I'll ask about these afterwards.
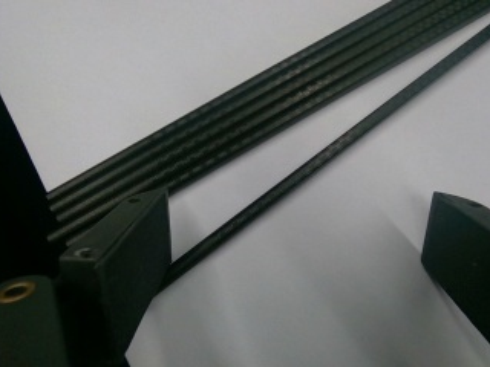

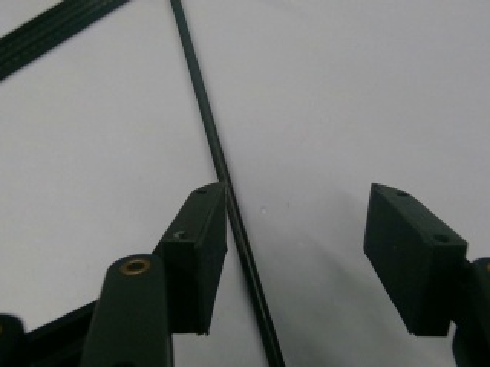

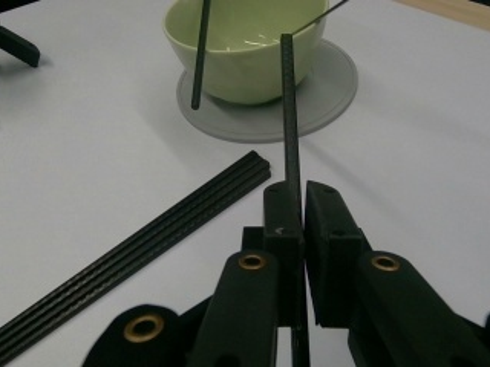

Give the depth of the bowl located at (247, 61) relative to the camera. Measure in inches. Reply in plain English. The bowl located at (247, 61) sits about 8 in away.
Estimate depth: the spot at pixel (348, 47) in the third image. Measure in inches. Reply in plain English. Roughly 13 in from the viewpoint.
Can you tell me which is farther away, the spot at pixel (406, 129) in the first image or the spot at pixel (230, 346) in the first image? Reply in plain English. The spot at pixel (406, 129) in the first image is farther.
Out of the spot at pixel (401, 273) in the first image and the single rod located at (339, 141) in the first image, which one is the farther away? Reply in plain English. The single rod located at (339, 141) in the first image is further away.
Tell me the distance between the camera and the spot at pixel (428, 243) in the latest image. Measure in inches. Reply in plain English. Close to 7 in.
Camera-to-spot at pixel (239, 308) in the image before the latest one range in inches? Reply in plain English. That's 5 in.
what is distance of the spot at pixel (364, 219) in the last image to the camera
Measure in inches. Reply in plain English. I'd say 8 in.
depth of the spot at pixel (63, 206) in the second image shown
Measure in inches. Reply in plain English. 5 in, roughly.
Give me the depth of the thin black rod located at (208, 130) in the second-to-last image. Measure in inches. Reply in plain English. About 6 in from the camera.
